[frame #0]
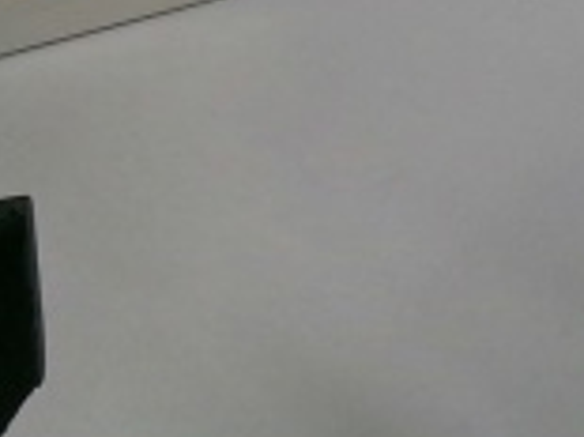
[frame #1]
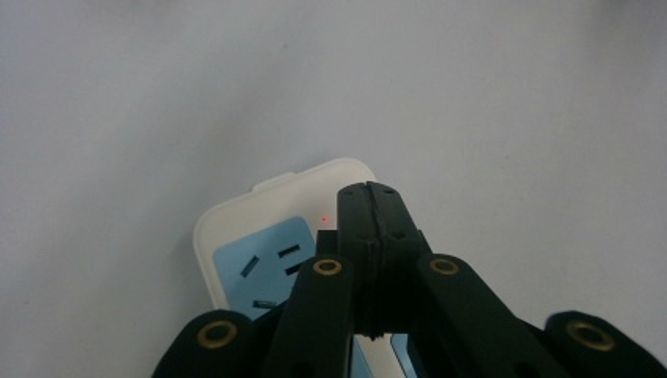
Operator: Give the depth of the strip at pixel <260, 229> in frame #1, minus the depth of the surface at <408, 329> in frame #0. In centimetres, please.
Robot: -7.0 cm.
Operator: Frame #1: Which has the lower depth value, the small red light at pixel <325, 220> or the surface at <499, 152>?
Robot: The small red light at pixel <325, 220>.
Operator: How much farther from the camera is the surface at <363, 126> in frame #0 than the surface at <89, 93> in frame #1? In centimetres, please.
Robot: 7.8 cm.
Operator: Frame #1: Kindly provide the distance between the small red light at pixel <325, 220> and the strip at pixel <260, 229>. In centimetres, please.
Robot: ~2.3 cm.
